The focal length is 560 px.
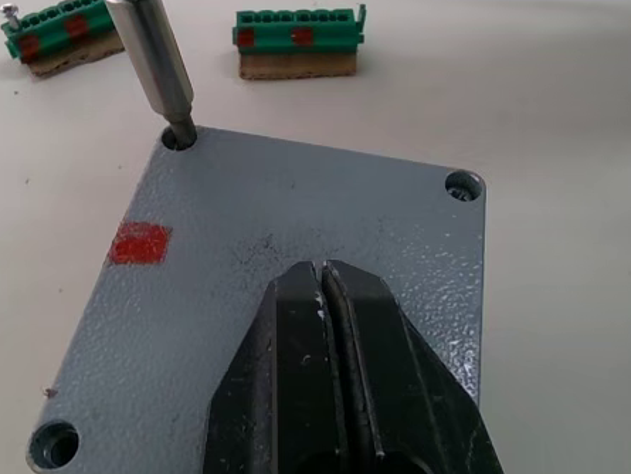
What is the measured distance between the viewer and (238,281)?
99 millimetres

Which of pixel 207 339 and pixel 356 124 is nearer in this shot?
pixel 207 339

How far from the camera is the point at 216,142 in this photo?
0.378 feet

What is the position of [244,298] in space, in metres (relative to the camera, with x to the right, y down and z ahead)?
(-0.012, 0.011, 0.095)

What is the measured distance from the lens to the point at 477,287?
0.324 feet

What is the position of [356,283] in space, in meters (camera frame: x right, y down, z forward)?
(0.006, 0.007, 0.089)

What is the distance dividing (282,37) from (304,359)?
5.75 inches

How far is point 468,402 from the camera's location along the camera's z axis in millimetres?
69

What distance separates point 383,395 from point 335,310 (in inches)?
0.93

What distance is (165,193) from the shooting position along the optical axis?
10.8 cm

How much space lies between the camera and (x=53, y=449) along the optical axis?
8.3 centimetres

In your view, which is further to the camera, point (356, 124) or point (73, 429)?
point (356, 124)

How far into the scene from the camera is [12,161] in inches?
6.82

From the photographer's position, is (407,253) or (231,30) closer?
(407,253)

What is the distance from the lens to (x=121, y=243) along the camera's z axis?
10.1 cm

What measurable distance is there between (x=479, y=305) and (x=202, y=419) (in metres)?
0.049

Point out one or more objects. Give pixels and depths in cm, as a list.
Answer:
- lid [238, 223]: 10.6 cm
